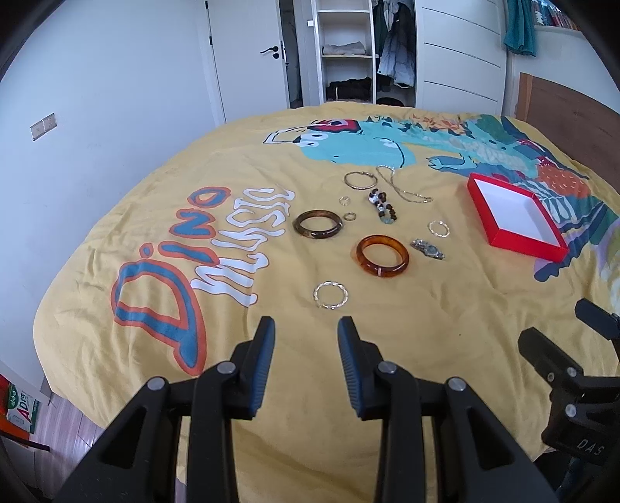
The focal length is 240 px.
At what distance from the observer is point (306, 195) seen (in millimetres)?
449

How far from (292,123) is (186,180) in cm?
54.8

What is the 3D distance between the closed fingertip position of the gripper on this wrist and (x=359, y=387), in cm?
6.2

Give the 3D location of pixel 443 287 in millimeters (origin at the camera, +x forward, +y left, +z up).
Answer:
(274, -178, -35)

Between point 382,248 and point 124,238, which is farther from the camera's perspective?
point 124,238

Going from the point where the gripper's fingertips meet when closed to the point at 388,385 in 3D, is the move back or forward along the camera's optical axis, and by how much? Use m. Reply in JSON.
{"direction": "back", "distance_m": 0.061}

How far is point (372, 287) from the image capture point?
28.6 cm

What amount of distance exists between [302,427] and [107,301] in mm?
354

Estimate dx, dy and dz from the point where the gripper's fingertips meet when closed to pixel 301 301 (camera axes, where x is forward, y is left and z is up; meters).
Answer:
(0.142, 0.006, -0.012)

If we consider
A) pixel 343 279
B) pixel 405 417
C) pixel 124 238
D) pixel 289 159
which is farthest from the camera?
pixel 289 159

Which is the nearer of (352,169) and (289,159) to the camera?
(352,169)

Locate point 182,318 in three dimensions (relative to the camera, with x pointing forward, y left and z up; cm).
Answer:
(25.8, 15.3, -7.0)

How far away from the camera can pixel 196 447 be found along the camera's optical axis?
0.137ft

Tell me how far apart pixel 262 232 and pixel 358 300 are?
175mm

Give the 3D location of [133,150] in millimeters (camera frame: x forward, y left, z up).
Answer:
(1190, 1202, 763)

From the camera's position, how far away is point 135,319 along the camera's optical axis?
25.4cm

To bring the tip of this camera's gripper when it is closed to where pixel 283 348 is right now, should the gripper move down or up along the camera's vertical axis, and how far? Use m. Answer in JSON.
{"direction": "down", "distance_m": 0.055}

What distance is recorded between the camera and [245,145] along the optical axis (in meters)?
0.70

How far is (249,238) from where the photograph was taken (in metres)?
0.35

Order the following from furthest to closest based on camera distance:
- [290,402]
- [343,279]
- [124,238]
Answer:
1. [124,238]
2. [343,279]
3. [290,402]

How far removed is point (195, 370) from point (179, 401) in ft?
0.59

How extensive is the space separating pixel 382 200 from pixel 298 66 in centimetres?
198.8

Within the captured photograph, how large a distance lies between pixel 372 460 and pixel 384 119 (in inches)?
40.52

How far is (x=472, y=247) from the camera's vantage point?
12.62 inches

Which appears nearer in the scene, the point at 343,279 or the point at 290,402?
the point at 290,402

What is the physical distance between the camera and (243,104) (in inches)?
71.01

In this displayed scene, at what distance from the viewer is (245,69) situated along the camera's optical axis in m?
1.52
